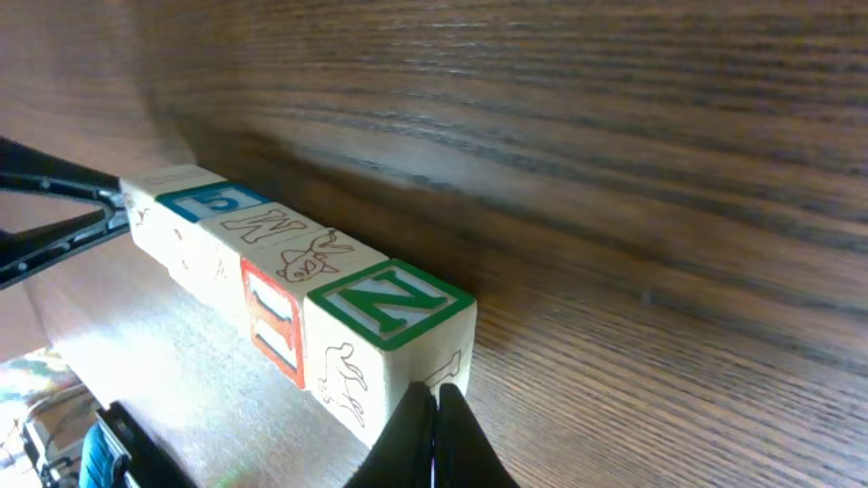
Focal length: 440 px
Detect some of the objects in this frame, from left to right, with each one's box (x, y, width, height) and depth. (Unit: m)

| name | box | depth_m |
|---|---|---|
| wooden alphabet block | [121, 165, 104, 105] | 0.161 |
| wooden alphabet block | [176, 202, 147, 134] | 0.136 |
| wooden alphabet block | [241, 229, 146, 160] | 0.111 |
| wooden alphabet block | [304, 260, 172, 186] | 0.093 |

